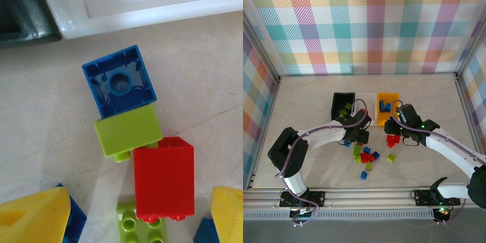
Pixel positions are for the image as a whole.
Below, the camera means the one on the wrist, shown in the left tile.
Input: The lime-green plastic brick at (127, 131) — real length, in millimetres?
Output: 31 mm
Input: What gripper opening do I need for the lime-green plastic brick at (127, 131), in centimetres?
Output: 1.9 cm
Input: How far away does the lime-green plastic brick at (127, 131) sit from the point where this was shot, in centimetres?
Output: 10.1 cm
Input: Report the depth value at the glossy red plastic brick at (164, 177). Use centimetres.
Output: 10.4 cm
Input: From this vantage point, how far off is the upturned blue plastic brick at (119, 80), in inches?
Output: 4.3 in
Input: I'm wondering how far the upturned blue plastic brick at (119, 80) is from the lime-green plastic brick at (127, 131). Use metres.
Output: 0.029 m
